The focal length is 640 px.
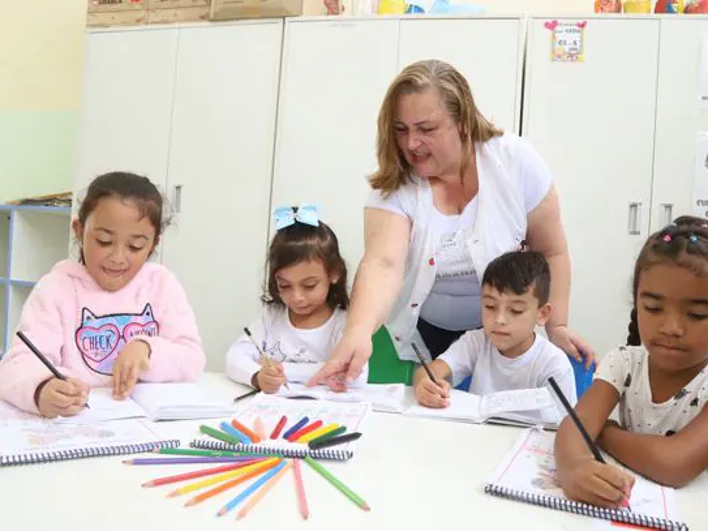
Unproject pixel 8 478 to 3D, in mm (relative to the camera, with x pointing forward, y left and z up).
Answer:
(749, 393, -242)

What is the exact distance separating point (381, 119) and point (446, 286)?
46cm

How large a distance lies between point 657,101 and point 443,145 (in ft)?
5.21

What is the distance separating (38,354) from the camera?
98 cm

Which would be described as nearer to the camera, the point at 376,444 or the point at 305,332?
the point at 376,444

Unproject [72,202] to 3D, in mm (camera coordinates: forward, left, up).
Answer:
(3343, 1436, 320)

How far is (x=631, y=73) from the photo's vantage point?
105 inches

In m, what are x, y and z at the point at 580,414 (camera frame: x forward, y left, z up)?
(0.95, -0.34, -0.22)

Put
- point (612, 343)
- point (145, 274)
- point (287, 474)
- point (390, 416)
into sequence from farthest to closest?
point (612, 343) → point (145, 274) → point (390, 416) → point (287, 474)

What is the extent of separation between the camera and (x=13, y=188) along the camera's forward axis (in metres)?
3.79

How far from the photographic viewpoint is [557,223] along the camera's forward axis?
171 centimetres

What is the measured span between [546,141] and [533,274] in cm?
139

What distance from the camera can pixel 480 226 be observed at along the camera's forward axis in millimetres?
1577

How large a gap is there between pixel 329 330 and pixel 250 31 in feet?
6.27

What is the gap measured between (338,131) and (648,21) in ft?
4.59

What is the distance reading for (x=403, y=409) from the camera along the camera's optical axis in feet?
3.74

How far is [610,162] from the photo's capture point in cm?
269

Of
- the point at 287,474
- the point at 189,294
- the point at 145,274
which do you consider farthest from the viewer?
the point at 189,294

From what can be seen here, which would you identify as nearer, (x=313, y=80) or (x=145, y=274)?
(x=145, y=274)

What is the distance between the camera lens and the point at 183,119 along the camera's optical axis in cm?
319

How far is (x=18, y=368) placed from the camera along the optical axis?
1.06 meters

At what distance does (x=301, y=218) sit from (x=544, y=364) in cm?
76

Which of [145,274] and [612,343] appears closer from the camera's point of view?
[145,274]
